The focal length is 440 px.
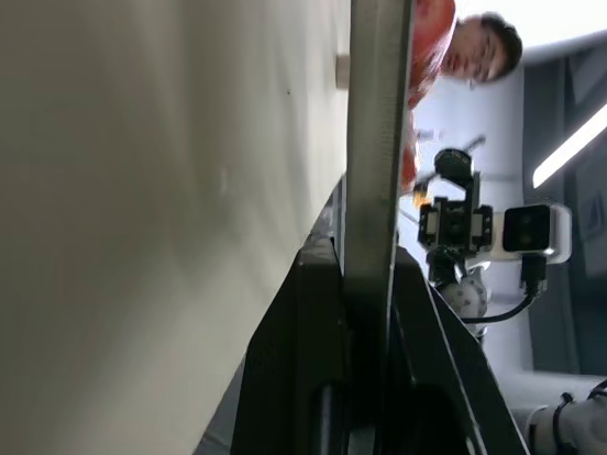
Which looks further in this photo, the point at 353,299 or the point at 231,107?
the point at 231,107

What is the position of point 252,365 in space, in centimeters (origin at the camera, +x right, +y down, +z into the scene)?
(-0.7, 2.0, 6.2)

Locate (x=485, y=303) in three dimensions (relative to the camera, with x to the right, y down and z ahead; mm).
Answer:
(172, 72, 406)

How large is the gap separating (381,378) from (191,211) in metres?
0.072

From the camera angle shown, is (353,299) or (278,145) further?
(278,145)

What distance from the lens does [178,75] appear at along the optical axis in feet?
0.347

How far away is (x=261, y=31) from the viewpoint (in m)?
0.155

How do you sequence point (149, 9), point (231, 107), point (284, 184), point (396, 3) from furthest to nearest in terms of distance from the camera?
point (284, 184) > point (231, 107) > point (149, 9) > point (396, 3)

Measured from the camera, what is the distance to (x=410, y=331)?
62mm

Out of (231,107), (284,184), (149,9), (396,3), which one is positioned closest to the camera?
(396,3)

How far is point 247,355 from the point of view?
0.064m

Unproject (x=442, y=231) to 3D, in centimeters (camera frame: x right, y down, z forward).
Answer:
(12.5, 0.3, 38.8)

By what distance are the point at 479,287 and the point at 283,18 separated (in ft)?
1.046

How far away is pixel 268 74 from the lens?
0.165 m

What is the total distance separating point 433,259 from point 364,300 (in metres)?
0.348

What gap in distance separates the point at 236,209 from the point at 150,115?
0.053 meters

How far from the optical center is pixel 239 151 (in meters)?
0.143

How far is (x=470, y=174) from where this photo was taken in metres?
0.382

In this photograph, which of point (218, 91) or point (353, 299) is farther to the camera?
point (218, 91)

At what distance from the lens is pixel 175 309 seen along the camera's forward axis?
0.368 feet

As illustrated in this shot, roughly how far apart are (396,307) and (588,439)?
410 mm

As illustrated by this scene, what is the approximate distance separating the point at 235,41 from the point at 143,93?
5.2 centimetres

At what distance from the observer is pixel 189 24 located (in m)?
0.108
